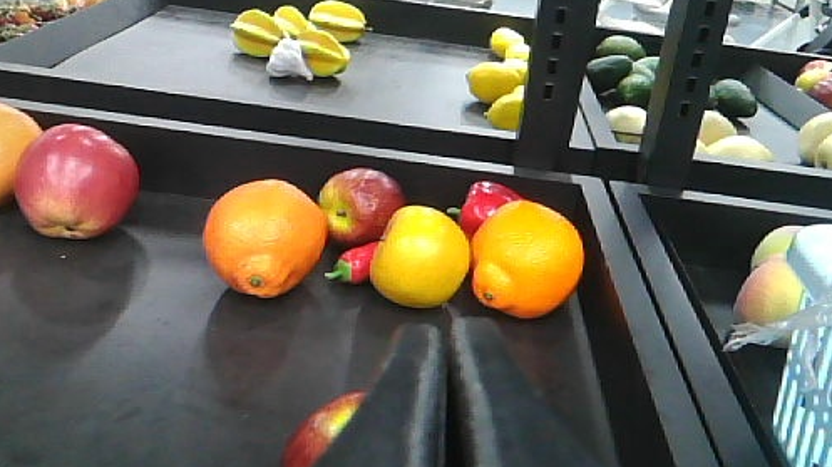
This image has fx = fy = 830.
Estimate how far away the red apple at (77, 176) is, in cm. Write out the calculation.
Actual size ≈ 9.6 cm
Edges: (77, 124), (77, 238)
Size in the image = 238 − 124 = 114 px
Depth = focal length × actual size ÷ size in the image = 830 × 9.6 ÷ 114 = 69.9 cm
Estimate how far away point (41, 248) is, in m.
0.697
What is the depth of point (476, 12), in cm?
156.0
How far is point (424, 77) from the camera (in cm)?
133.7
